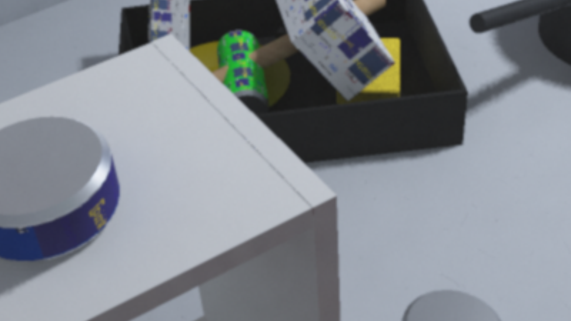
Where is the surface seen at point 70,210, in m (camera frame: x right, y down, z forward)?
(-0.108, 0.025, 0.415)

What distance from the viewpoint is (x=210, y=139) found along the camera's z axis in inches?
19.54

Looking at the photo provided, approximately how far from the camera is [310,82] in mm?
1055

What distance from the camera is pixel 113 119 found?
516 mm

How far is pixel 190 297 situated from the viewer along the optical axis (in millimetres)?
818

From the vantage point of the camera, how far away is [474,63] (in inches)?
42.06

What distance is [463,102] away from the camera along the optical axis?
3.008 ft

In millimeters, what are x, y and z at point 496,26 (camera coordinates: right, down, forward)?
(219, -141, 900)

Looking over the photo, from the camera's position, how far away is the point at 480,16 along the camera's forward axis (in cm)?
88.8

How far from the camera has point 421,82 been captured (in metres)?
1.042
